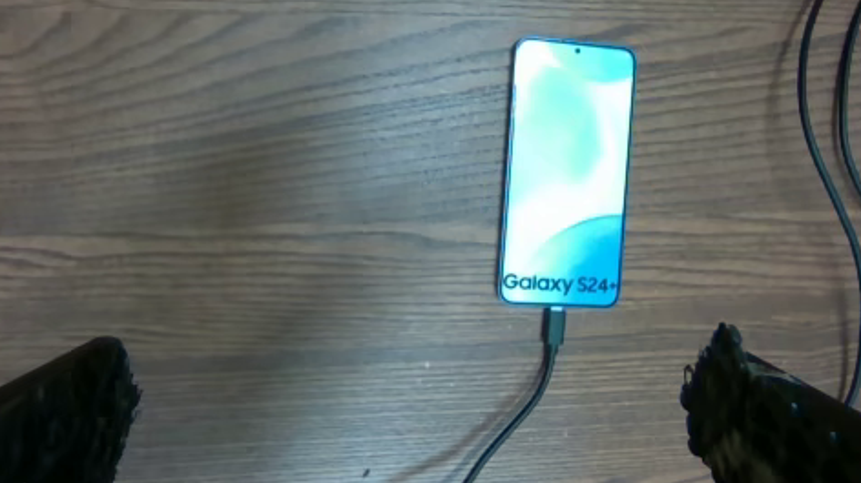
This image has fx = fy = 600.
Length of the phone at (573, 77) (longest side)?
15.6cm, roughly.
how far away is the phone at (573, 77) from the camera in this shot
Roughly 35.2cm.
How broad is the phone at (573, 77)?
I'd estimate 7.4cm.
